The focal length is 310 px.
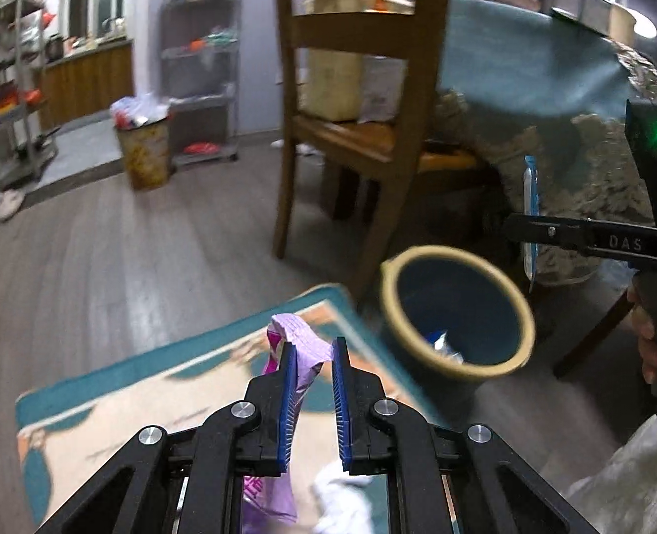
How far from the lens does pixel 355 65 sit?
1.507 ft

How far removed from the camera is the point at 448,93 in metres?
0.477

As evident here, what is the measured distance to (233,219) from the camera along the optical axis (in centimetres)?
98.9

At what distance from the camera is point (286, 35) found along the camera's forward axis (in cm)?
48.9

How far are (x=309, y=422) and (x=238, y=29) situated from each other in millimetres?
1389

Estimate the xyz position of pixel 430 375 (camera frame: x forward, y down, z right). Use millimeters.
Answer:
(377, 146, 139)

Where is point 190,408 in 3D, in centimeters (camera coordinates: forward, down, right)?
(29.2, 15.9, -15.5)

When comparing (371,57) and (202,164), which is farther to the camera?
(202,164)

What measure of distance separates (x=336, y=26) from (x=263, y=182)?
88.3cm

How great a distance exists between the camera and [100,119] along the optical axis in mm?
2134

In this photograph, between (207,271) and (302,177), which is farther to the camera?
(302,177)

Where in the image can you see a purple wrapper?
(301, 344)

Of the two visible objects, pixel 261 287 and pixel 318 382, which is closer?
pixel 318 382

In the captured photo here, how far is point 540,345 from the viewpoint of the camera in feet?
2.354

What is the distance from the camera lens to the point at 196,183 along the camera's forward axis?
1.168 metres

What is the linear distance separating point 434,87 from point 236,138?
1.282 metres

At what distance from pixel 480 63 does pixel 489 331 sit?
1.640 ft

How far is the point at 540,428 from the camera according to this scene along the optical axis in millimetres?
522
